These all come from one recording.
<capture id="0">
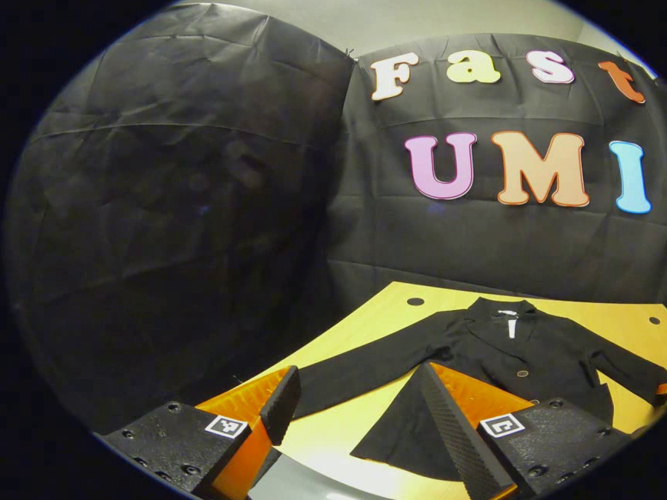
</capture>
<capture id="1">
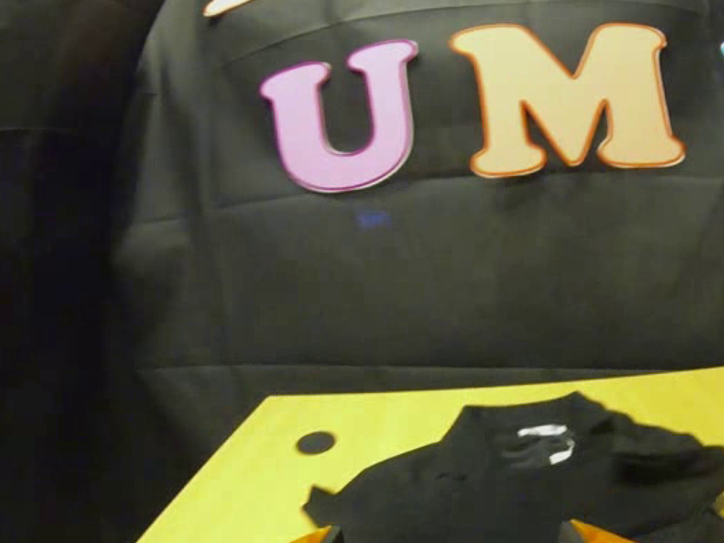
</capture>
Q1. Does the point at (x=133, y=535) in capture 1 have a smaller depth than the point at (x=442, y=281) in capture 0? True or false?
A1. true

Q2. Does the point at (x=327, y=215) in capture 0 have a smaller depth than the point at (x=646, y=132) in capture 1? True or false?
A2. false

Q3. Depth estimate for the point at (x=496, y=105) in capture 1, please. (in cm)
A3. 60.7 centimeters

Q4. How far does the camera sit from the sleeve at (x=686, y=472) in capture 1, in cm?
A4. 22.9 centimeters

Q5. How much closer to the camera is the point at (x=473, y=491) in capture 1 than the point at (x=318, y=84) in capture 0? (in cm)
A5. 51.7 centimeters

